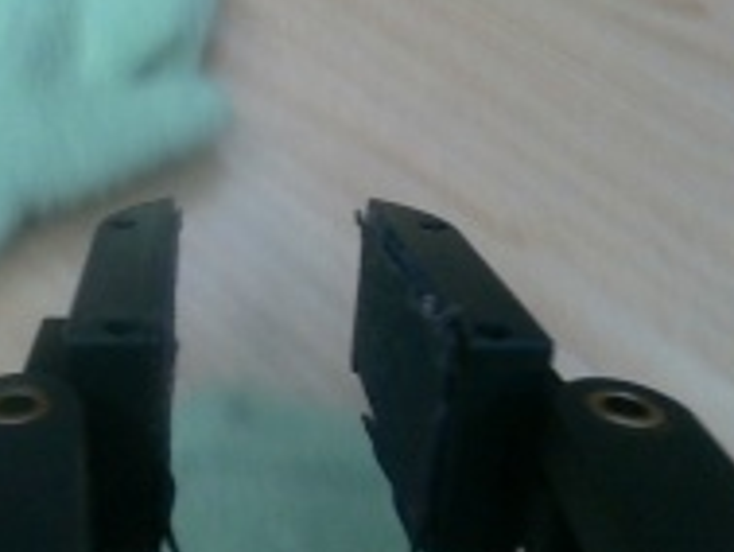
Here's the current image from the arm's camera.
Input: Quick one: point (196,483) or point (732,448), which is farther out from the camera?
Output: point (732,448)
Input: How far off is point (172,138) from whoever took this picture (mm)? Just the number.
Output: 181
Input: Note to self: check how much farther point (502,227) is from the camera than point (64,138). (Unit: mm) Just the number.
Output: 37
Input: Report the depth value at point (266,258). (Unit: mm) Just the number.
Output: 191
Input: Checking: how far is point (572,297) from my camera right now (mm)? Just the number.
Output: 205
